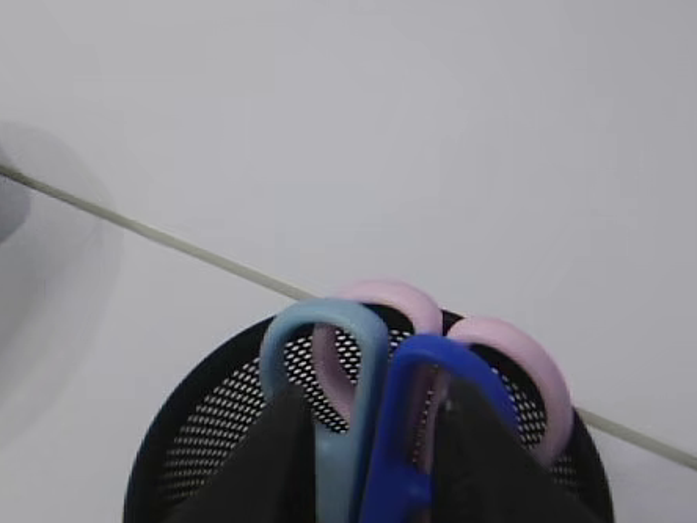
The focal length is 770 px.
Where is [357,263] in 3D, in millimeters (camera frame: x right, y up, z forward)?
(3, -1, 299)

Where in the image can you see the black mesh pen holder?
(211, 421)

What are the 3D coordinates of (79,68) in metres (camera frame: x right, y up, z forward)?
(-0.136, 0.098, 0.395)

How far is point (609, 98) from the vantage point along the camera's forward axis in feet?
1.220

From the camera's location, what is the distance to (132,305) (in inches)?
11.37

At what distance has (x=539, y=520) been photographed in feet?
0.261

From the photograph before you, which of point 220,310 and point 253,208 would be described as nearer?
point 220,310

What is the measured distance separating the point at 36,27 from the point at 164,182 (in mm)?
154

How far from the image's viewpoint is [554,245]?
11.94 inches

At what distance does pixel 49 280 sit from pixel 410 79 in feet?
0.638

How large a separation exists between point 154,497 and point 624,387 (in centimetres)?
17.4

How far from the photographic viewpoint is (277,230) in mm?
313

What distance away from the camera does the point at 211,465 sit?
0.152 metres

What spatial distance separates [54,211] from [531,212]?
19.8 centimetres

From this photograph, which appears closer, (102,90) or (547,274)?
(547,274)

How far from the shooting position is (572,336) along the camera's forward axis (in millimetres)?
273

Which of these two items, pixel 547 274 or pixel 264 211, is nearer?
pixel 547 274

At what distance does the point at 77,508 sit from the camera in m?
0.235
